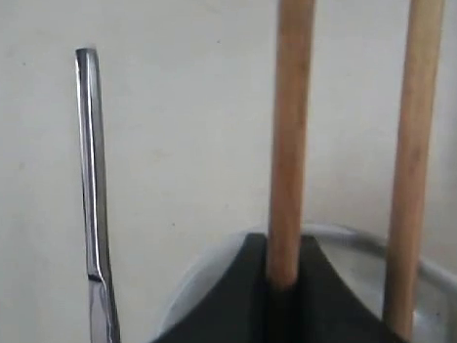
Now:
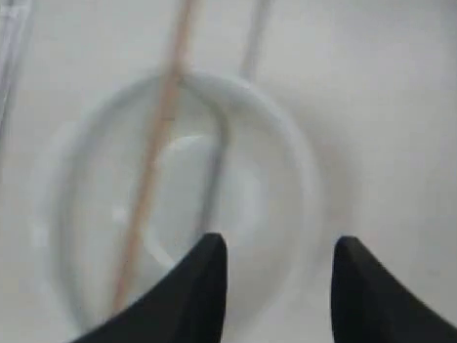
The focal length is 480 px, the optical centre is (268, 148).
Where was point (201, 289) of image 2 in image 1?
on the gripper
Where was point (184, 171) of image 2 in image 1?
hidden
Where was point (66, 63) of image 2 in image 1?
[175, 149]
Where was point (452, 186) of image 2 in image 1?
out of view
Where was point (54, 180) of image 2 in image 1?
hidden
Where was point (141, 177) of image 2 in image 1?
hidden
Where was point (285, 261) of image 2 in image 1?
out of view
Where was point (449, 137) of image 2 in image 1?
out of view
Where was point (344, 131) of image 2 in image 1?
out of view
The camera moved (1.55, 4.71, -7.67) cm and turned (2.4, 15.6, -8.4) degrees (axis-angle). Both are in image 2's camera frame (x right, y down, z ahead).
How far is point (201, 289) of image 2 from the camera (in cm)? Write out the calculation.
Match in image 1: it moves with the camera, so can't triangulate
Depth by eye: about 8.8 cm
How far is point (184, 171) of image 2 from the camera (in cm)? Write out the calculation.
Match in image 1: hidden, so can't triangulate
Depth by eye: about 24.8 cm
